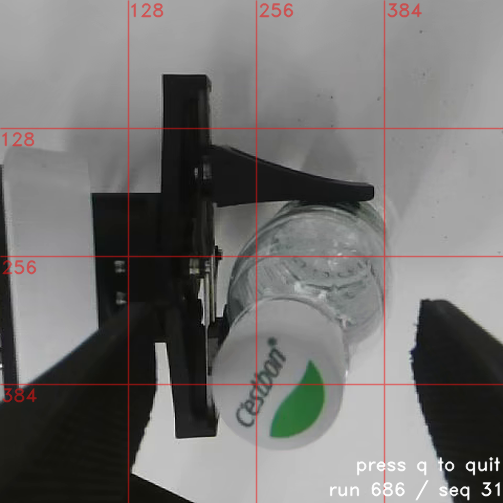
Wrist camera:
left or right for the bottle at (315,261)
right

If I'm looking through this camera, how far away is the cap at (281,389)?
11.7 centimeters

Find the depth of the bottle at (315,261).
17.2 centimeters

